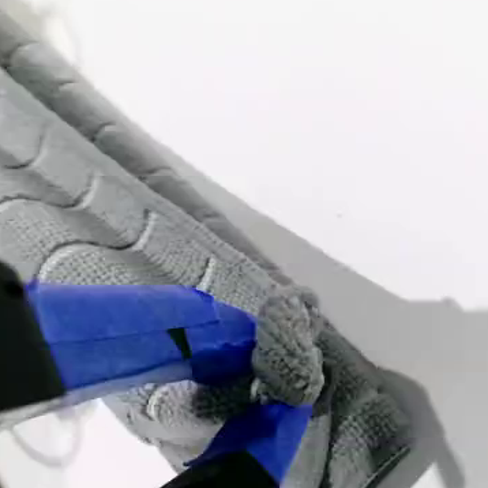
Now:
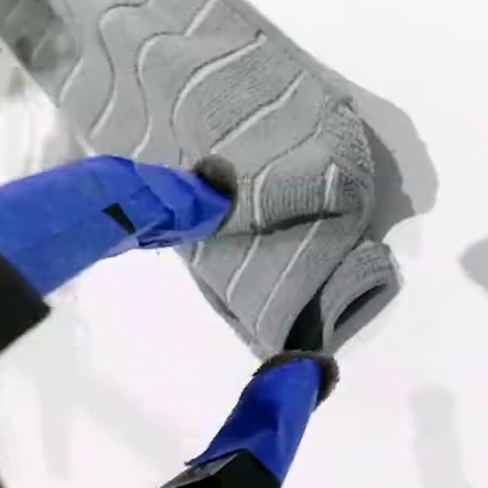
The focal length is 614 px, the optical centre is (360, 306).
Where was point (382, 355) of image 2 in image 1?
out of view
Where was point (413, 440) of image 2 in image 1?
out of view
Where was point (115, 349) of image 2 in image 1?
out of view
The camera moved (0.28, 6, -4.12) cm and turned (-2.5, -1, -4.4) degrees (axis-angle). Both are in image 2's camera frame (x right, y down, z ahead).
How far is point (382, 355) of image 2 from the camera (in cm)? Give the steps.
In image 1: out of view, so can't triangulate
Estimated depth ≈ 24.7 cm
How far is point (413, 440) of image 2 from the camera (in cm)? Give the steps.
In image 1: out of view, so can't triangulate
Estimated depth ≈ 24.7 cm
